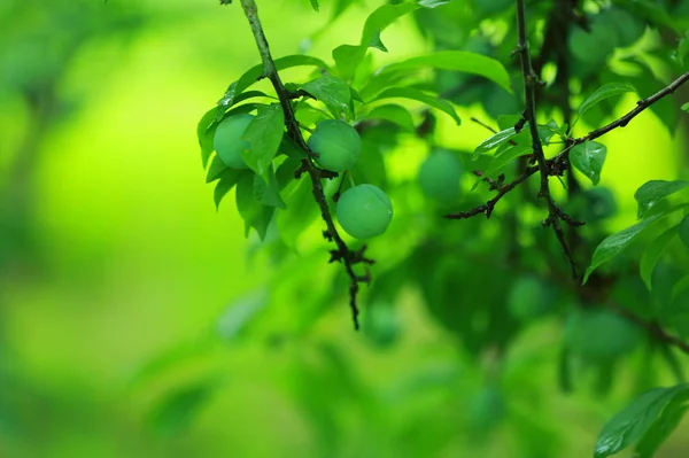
Q: How far is the green unripe plum at x=364, y=211 from where the picture was taken?
A: Around 756 mm.
Q: In the actual world, the green unripe plum at x=364, y=211 is how far from the round green fruit at x=232, y=139?
A: Roughly 81 mm.
Q: From where this photo was taken, how far away is the round green fruit at x=232, y=139?
A: 726 mm, roughly.
